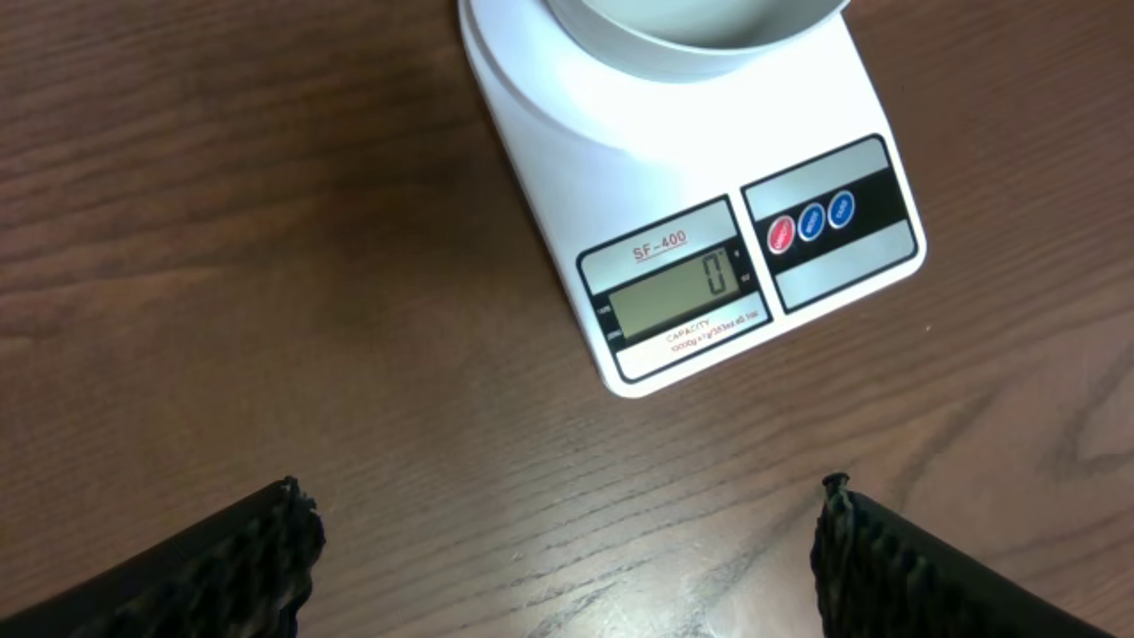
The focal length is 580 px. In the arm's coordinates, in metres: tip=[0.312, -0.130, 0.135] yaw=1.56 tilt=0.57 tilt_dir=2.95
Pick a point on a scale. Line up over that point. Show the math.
Scale: pixel (718, 186)
Spot straight below the gripper: (528, 437)
Error right in the picture ≈ 0.073 m
Error up in the picture ≈ 0.100 m
Picture right, in the arm's axes = (cos(yaw), sin(yaw)) = (cos(1.56), sin(1.56)) = (0.011, 1.000)
Picture up, in the arm's axes = (-sin(yaw), cos(yaw)) = (-1.000, 0.011)
Move = error right × picture right + error up × picture up = 0.073 × (0.011, 1.000) + 0.100 × (-1.000, 0.011) = (-0.099, 0.074) m
New position = tip + move = (0.312, -0.130) + (-0.099, 0.074) = (0.213, -0.056) m
Length of the move = √((-0.099)² + 0.074²) = 0.124 m
Lined up before the move (within 0.02 m)? 0.124 ≥ 0.02, so no
